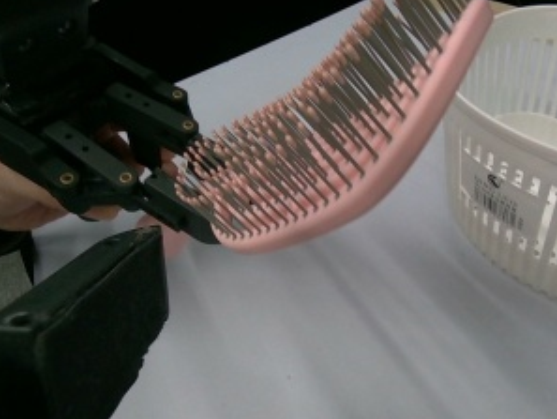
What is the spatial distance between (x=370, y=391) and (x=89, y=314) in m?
0.17

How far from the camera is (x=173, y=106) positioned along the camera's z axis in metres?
0.21

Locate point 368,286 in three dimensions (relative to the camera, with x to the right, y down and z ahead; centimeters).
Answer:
(5.5, 4.7, 24.4)

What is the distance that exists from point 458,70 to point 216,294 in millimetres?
225

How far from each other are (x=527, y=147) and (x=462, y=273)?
0.10 metres

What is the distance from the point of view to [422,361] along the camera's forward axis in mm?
204

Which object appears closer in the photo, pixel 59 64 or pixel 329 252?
pixel 59 64

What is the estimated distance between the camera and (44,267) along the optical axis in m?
0.34

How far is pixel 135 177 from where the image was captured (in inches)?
7.17

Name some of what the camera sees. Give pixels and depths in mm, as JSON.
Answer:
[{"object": "brush", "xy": [340, 156], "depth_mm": 104}]

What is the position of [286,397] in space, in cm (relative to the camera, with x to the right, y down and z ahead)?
(0.4, 9.8, 21.4)

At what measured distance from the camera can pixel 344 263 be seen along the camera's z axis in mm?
261

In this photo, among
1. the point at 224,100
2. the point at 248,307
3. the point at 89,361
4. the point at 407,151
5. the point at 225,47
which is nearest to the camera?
the point at 89,361

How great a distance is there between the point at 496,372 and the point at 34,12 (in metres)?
0.25

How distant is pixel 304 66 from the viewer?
0.46 metres

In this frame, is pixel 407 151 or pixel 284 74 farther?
pixel 284 74

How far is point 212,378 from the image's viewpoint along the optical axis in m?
0.23

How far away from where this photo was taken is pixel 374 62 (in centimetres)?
9.9
